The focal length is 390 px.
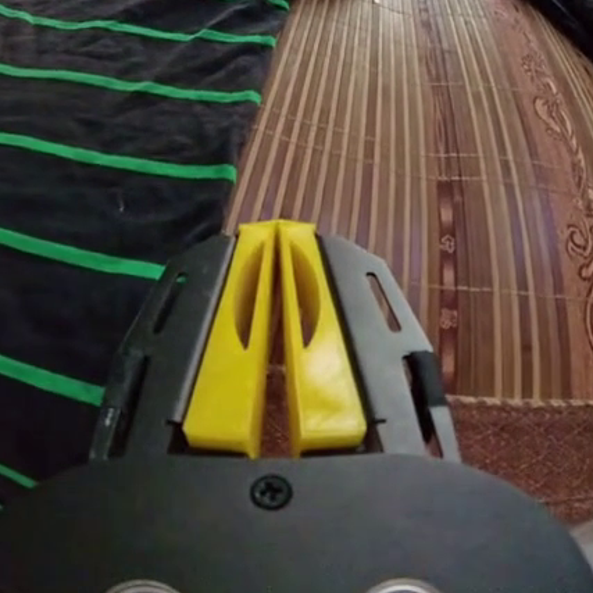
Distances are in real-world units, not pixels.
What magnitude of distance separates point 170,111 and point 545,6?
581 mm

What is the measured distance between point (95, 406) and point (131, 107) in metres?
0.22

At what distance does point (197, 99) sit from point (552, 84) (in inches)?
15.33

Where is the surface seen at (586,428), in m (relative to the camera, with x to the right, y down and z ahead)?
(0.197, 0.105, 0.230)

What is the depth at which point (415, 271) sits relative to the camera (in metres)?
0.28

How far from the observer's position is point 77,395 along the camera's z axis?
205 mm

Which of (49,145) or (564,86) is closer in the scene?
(49,145)

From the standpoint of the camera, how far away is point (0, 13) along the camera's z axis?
260 mm

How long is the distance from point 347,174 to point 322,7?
238 mm

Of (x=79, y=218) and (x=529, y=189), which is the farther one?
(x=529, y=189)

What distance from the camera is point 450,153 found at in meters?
0.31

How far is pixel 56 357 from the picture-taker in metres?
0.21

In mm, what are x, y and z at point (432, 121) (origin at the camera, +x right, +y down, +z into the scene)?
(131, -156, 327)

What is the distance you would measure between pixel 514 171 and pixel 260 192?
0.716 ft

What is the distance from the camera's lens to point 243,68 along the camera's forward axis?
0.30 meters

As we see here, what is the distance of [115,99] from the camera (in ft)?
0.88

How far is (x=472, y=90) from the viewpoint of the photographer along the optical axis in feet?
1.10

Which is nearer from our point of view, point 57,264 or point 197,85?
point 57,264

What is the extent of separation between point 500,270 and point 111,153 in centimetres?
30.0

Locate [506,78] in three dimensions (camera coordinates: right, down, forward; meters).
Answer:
(0.231, -0.215, 0.339)

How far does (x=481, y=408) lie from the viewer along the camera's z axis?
0.783ft
